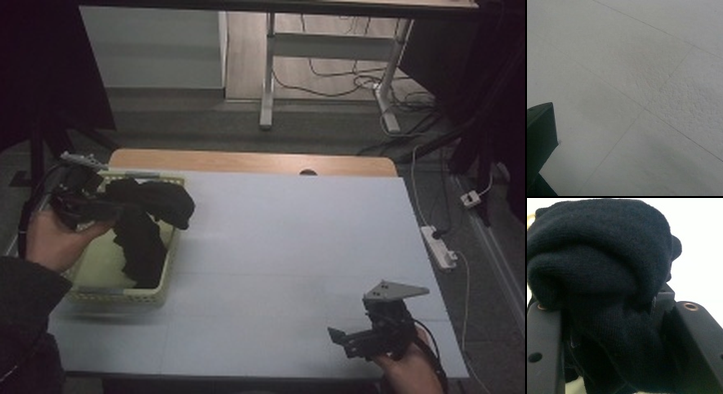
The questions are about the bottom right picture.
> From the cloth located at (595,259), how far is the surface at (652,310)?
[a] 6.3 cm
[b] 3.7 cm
[b] 3.7 cm
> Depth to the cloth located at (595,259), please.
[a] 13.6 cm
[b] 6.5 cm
[b] 6.5 cm
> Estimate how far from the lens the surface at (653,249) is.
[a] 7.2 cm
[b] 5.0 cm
[a] 7.2 cm
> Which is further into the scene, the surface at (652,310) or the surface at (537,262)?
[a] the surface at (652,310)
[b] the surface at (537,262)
[a] the surface at (652,310)
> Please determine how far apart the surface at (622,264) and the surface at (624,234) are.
1.1 cm
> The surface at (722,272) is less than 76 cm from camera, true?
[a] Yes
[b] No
[a] Yes
